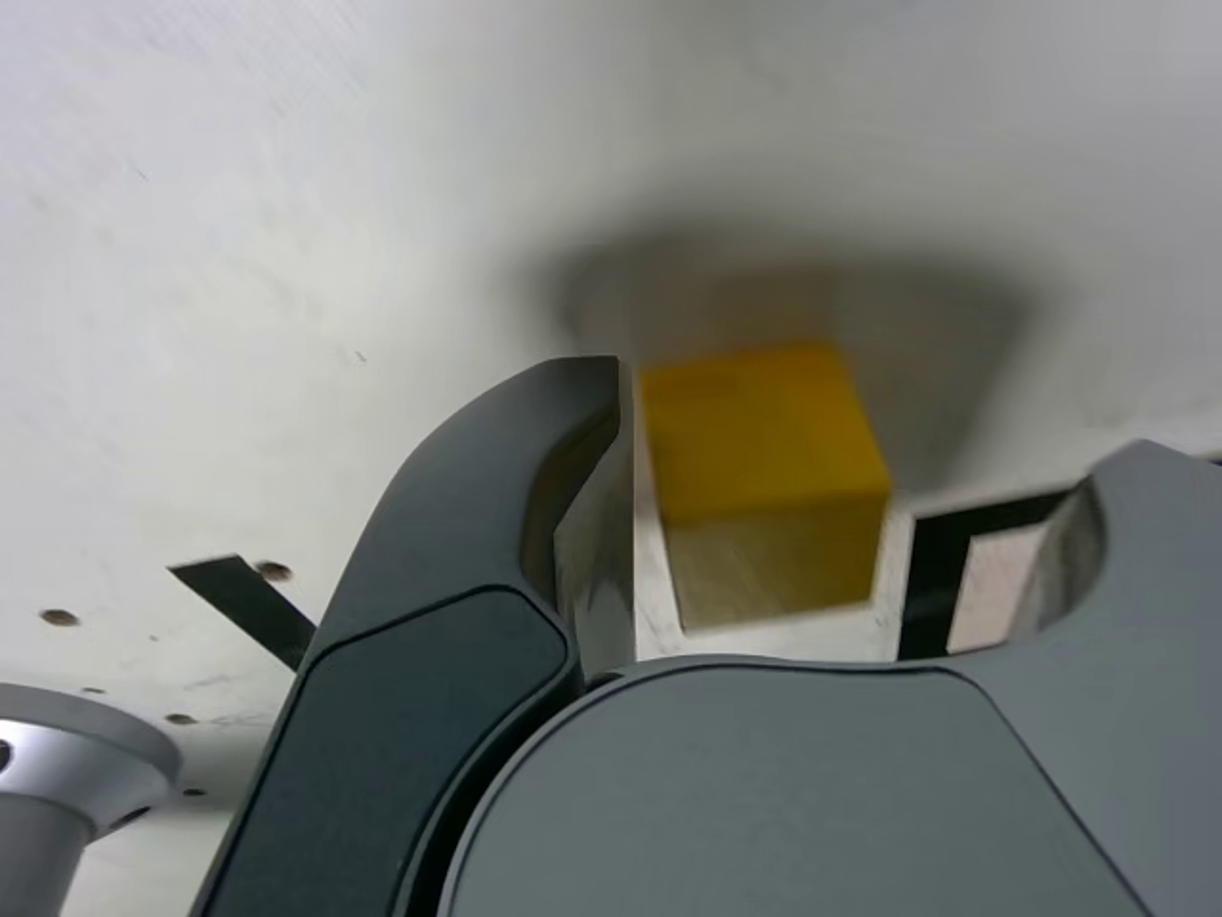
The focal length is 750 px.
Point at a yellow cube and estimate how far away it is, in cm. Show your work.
Pixel: (770, 469)
Edge pixels: (659, 501), (882, 464)
Size in the image = sqrt((882 - 659)**2 + (501 - 464)**2) = 226 px
Actual size ~ 3.6 cm
Distance = focal length * actual size / size in the image = 750 * 3.6 / 226 = 11.9 cm
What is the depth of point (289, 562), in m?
0.189
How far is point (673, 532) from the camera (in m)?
0.121
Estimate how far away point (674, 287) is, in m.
0.136
